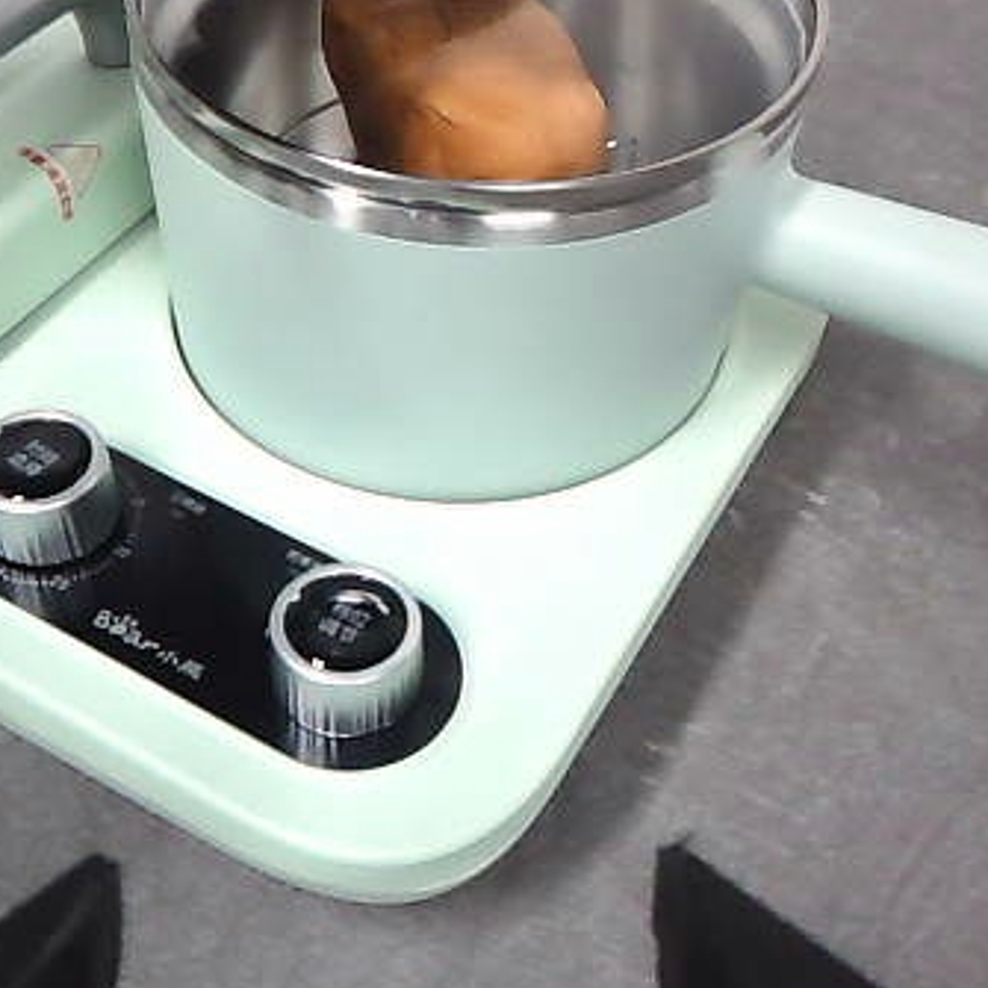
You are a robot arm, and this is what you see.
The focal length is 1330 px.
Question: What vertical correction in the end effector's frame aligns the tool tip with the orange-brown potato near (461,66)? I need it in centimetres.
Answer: up by 7.1

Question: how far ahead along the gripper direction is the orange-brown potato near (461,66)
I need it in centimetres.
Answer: 22.1

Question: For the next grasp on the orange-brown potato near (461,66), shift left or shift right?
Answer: right

